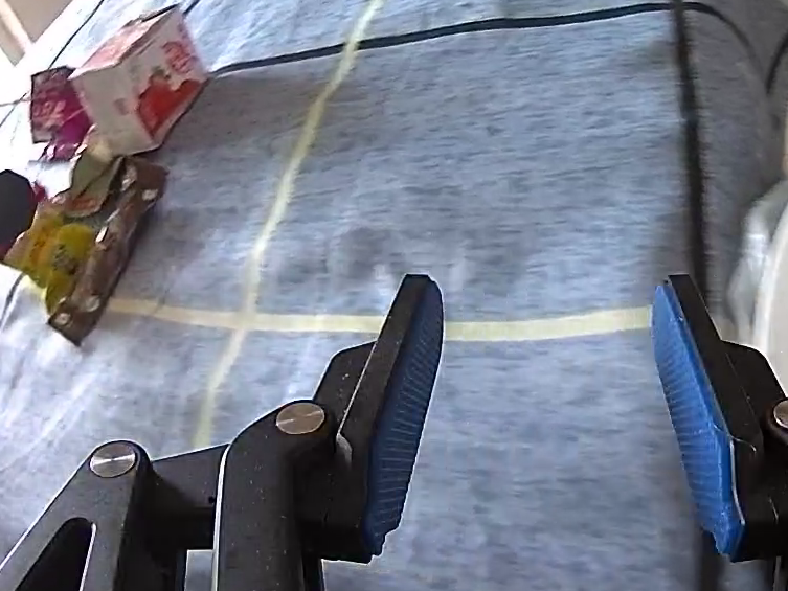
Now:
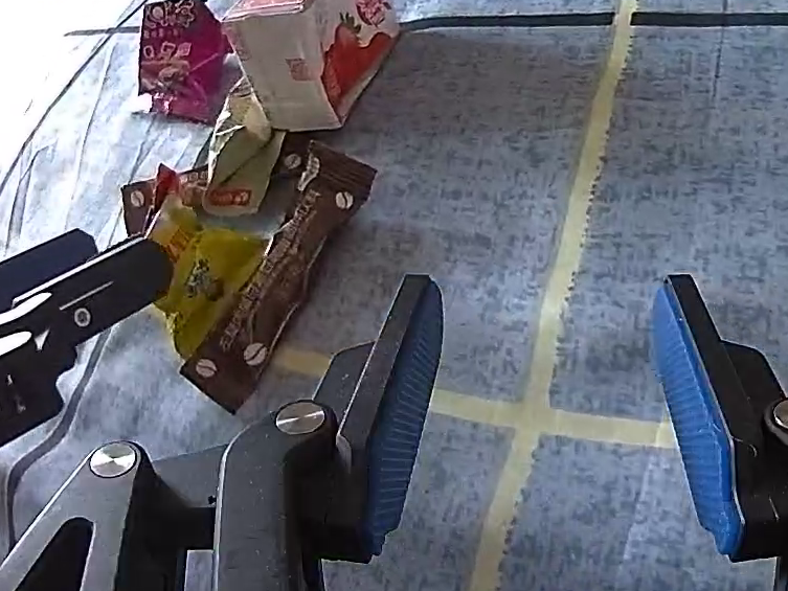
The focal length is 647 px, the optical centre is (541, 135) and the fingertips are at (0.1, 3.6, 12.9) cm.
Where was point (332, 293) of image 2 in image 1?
[142, 257]
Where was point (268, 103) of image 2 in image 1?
[108, 135]
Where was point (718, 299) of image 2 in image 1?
[357, 227]
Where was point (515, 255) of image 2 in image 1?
[248, 217]
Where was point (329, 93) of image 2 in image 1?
[145, 123]
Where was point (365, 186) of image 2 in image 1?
[162, 184]
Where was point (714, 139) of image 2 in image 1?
[386, 122]
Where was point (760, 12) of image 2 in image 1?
[448, 25]
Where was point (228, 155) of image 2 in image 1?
[80, 174]
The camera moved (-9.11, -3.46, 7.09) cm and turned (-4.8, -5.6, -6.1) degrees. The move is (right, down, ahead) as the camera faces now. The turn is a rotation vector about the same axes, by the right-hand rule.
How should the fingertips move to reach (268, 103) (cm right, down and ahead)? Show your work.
Match in image 1: (108, 135)
Lens distortion: too large to triangulate
Depth ~ 22.6 cm
Right of the camera ~ -10.2 cm
Down from the camera ~ -1.2 cm
From the fingertips = (right, down, depth) - fingertips = (-10.2, -1.2, 22.6) - (0.1, 3.6, 12.9) = (-10.3, -4.8, 9.7) cm
Between the fingers? no
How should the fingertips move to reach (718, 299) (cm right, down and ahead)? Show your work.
Match in image 1: (357, 227)
Lens distortion: small
With the camera's turn undone = (357, 227) rotated by (4.8, 5.6, 6.1) degrees = (419, 155)
Disparity in x = 419 - 718 = -299 px
Pixels from centre = 419 - 541 = -122 px
Depth = (focal length * move right - pixels from centre * move ahead) / disparity = (647 * (-9.11) - (-122) * 7.09) / (-299) = (-5894.17 - (-864.98)) / (-299) = -5029.19 / (-299) = 16.8 cm
Right of the camera ~ 4.8 cm
Down from the camera ~ 4.5 cm
From the fingertips = (right, down, depth) - fingertips = (4.8, 4.5, 16.8) - (0.1, 3.6, 12.9) = (4.7, 0.9, 3.9) cm
Between the fingers? no
